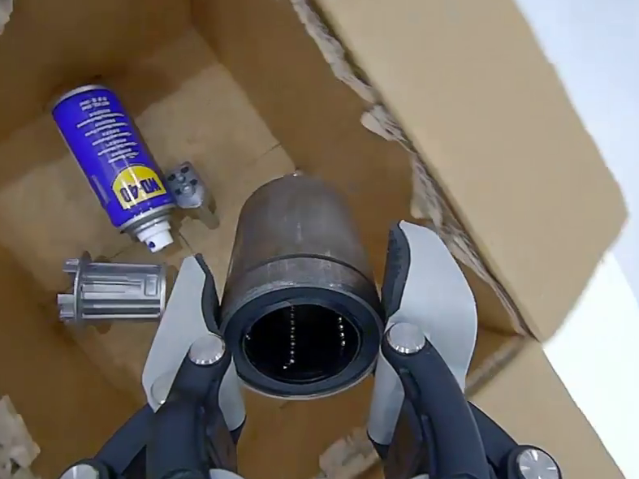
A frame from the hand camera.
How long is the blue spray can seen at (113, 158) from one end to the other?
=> 12.0 cm
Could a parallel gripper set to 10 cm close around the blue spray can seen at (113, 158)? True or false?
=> true
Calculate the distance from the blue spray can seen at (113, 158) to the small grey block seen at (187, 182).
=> 5.2 cm
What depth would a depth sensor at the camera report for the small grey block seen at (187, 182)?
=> 29.7 cm
